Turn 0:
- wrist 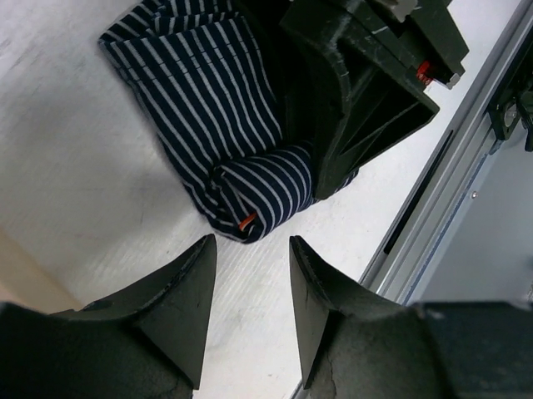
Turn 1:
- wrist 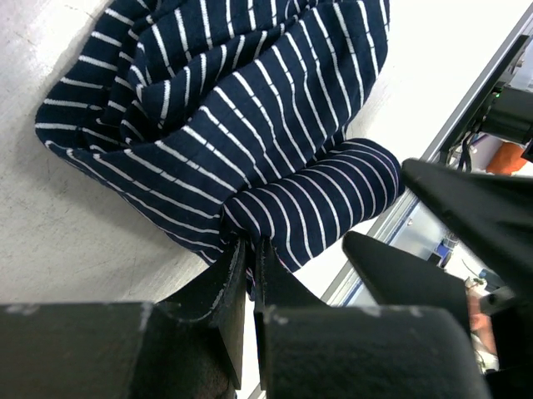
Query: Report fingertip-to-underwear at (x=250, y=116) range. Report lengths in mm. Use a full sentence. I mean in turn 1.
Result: From the end effector fingertips to the underwear at (x=250, y=116) it is 65 millimetres.
